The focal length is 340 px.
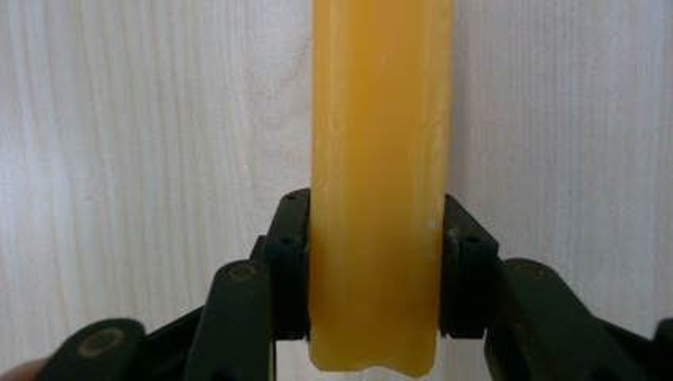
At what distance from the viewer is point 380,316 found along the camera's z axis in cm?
7.5

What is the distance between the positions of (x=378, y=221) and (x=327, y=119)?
0.024 metres

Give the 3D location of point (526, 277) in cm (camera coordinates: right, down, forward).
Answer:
(3.8, 1.7, 6.7)

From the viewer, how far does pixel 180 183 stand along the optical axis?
0.504ft

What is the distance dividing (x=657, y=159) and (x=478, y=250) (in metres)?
0.113

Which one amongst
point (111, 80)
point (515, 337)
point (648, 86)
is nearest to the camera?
point (515, 337)

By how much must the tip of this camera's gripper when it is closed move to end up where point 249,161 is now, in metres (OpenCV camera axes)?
(-0.048, -0.019, 0.037)

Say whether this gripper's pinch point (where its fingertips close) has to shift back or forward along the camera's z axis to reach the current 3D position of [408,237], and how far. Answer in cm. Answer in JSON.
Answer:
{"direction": "back", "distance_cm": 3.8}

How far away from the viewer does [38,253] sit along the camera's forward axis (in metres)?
0.163

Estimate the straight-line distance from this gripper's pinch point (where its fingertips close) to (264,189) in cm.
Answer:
5.6

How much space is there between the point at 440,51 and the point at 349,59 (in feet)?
0.064

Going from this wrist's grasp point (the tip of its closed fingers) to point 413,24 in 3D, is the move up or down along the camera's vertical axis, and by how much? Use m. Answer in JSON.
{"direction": "up", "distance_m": 0.041}

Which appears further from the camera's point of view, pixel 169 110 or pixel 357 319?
pixel 169 110

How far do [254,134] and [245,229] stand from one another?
0.042m

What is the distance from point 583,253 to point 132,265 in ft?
0.640

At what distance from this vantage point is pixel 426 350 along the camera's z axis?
7.7cm

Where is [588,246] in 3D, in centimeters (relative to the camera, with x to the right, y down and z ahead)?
(10.1, 2.3, 13.6)

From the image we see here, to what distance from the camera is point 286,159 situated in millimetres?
148

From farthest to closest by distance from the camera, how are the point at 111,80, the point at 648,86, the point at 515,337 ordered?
1. the point at 111,80
2. the point at 648,86
3. the point at 515,337

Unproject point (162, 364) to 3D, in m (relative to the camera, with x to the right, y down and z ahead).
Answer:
(-0.031, 0.032, 0.062)

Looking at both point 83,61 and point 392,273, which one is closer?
point 392,273

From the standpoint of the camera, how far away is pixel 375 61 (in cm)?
7.2

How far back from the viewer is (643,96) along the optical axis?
13.2 cm

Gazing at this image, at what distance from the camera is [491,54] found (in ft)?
0.451

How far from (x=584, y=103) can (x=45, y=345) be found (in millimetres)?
265

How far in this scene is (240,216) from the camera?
0.152 m
